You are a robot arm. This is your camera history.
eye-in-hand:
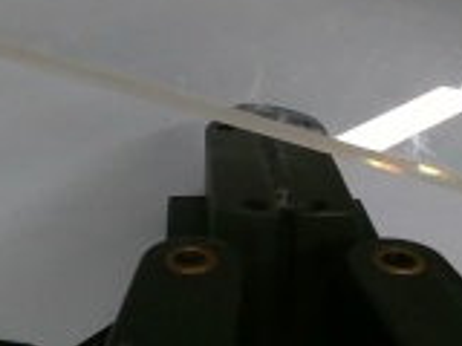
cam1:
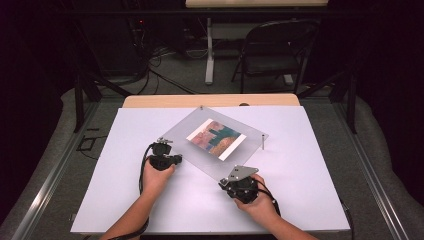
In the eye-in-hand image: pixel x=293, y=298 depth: 82 mm
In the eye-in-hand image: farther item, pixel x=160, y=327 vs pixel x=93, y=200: pixel x=93, y=200
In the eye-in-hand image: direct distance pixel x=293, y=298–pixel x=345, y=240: 10 mm
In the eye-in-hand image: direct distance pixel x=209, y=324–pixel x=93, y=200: 49 mm
